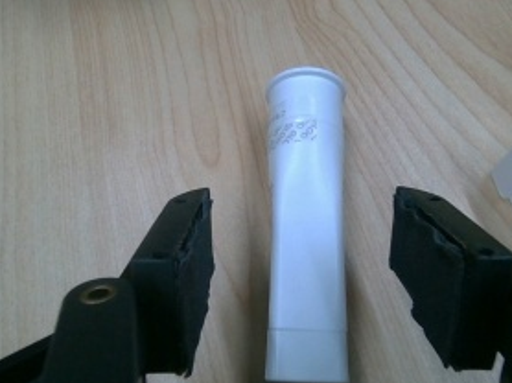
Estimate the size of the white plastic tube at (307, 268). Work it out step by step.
True size ≈ 8.8 cm
Endpoints: (307, 67), (307, 382)
Apparent size = 382 − 67 = 315 px
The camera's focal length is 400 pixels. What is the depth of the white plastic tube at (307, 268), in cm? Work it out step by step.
Depth = focal length × true size ÷ apparent size = 400 × 8.8 ÷ 315 = 11.2 cm
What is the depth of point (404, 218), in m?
0.088
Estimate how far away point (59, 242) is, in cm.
12.9
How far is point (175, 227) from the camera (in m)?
0.076
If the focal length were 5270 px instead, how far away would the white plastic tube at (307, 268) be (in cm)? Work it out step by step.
Depth = focal length × true size ÷ apparent size = 5270 × 8.8 ÷ 315 = 147.2 cm
